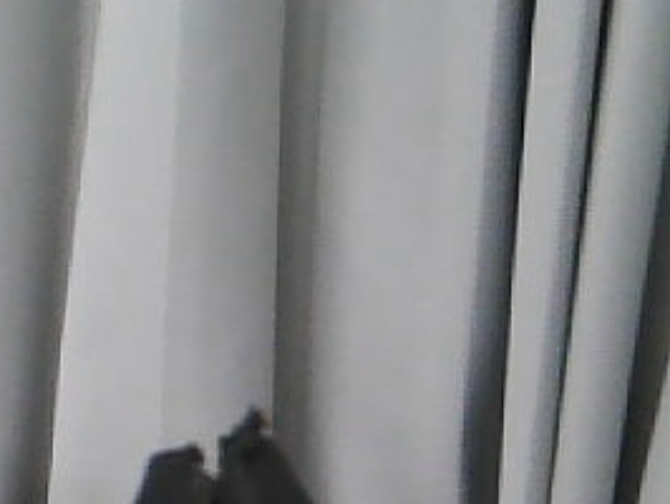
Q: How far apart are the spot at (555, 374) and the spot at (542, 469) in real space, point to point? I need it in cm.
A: About 5.0 cm, straight-line.
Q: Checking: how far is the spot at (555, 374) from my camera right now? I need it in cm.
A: Roughly 62.8 cm from the viewpoint.
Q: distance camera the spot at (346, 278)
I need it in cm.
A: Its depth is about 66.2 cm.
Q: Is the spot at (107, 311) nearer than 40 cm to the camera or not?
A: no
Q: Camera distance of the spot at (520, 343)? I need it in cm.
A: Maybe 62.7 cm.
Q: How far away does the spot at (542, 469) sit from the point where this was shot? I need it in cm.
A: I'd estimate 63.8 cm.
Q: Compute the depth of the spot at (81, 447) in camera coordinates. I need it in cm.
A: 67.2 cm, roughly.
